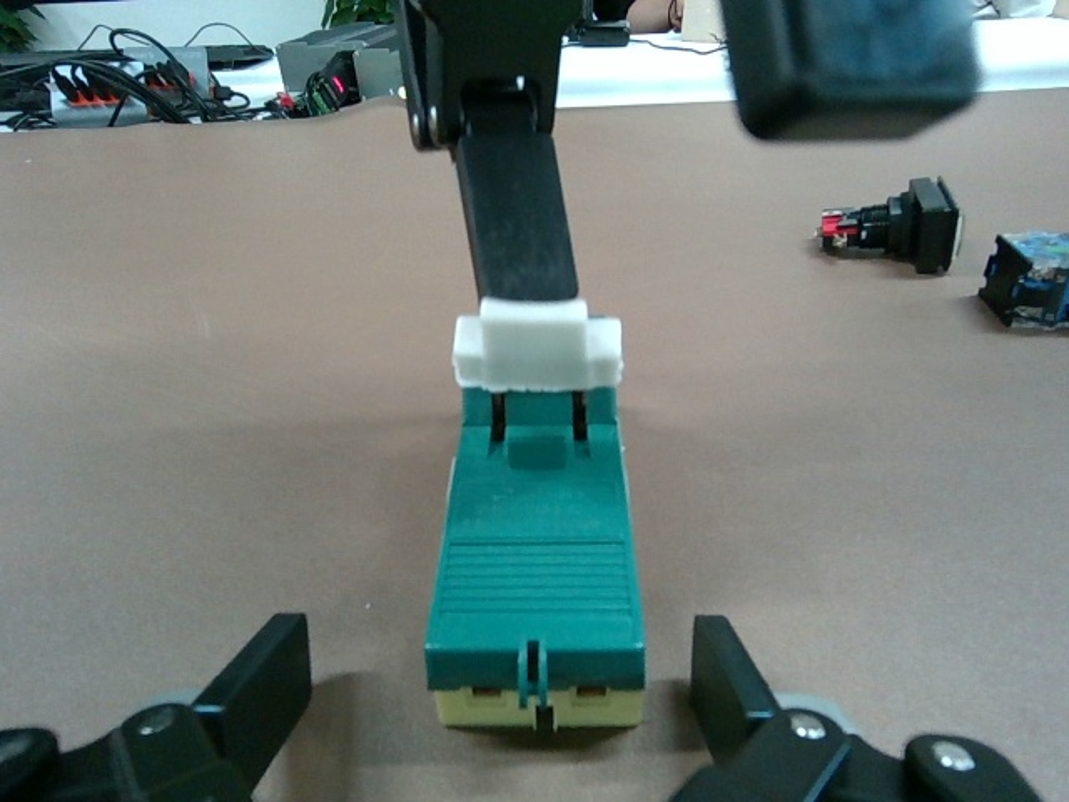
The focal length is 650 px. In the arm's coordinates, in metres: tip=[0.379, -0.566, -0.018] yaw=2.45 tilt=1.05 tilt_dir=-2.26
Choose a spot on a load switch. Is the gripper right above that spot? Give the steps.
Load switch: at (537, 553)
Going straight down, the gripper lands at: (499, 653)
Gap right in the picture ~ 0.011 m
Gap up in the picture ~ -0.002 m
Picture right, in the arm's axes = (cos(yaw), sin(yaw)) = (cos(2.45), sin(2.45)) = (-0.770, 0.638)
Picture up, in the arm's axes = (-sin(yaw), cos(yaw)) = (-0.638, -0.770)
Move = gap right * picture right + gap up * picture up = 0.011 * (-0.770, 0.638) + (-0.002) * (-0.638, -0.770) = (-0.007, 0.009) m
New position = tip + move = (0.379, -0.566) + (-0.007, 0.009) = (0.372, -0.557) m
Length of the move = sqrt((-0.007)**2 + 0.009**2) = 0.011 m
Lined up (within 0.02 m)? 0.011 < 0.02, so yes
